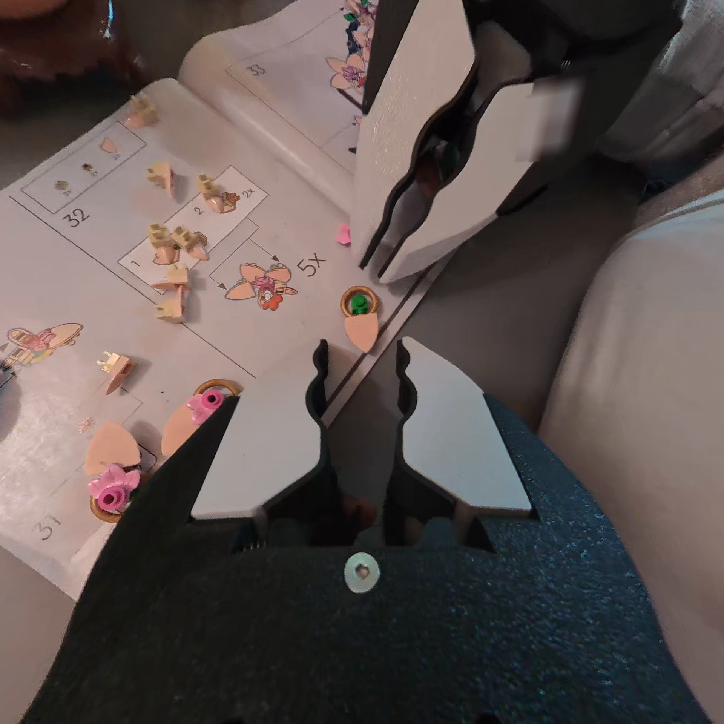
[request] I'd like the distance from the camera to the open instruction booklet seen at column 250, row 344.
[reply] The depth is 14.2 cm.
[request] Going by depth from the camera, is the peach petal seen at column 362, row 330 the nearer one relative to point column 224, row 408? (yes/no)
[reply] no
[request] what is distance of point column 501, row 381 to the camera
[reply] It's roughly 16.9 cm from the lens.
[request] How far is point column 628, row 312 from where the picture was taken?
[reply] Looks like 15.1 cm.
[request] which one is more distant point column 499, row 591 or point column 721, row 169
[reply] Point column 721, row 169 is the more distant one.
